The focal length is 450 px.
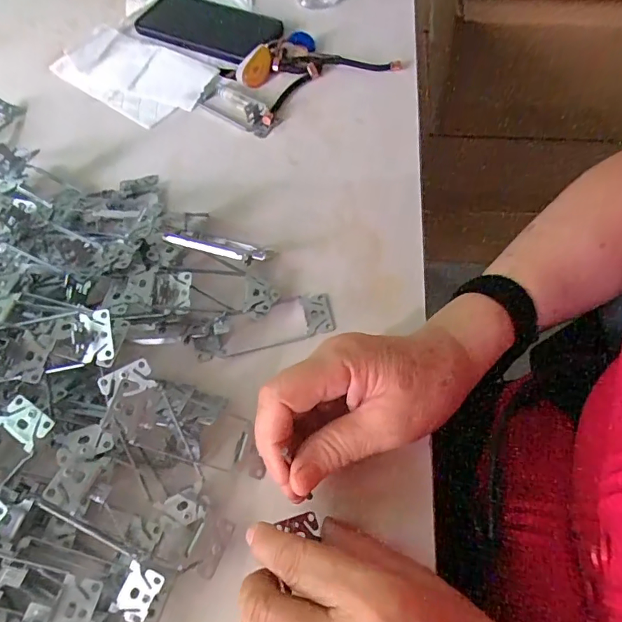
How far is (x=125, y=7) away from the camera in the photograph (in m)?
0.553

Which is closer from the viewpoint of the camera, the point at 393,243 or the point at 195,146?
the point at 393,243

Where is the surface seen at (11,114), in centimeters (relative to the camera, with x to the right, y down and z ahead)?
(-31.5, -20.6, 47.2)

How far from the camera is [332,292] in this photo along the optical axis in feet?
1.187

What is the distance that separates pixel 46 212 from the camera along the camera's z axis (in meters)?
0.373

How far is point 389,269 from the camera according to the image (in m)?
0.369

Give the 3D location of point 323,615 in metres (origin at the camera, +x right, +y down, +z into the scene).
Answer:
(0.006, 0.139, 0.204)

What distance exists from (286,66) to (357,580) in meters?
0.469

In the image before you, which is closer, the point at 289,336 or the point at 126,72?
the point at 289,336

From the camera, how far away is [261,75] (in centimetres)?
47.2

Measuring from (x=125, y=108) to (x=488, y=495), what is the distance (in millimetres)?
492

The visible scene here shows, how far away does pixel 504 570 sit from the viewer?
11.44 inches

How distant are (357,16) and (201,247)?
39.9 cm

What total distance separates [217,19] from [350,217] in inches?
12.56

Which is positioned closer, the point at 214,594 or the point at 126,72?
the point at 214,594

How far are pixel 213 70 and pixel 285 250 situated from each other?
9.81 inches

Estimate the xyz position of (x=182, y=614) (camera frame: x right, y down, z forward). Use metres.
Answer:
(-0.076, 0.179, 0.265)

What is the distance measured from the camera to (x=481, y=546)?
0.301 meters

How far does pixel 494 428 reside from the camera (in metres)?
0.339

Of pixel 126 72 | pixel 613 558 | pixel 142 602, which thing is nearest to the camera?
pixel 613 558

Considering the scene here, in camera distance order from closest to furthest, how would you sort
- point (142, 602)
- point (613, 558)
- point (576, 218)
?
point (613, 558), point (142, 602), point (576, 218)

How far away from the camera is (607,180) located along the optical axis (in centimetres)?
32.2

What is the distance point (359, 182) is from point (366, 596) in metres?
0.327
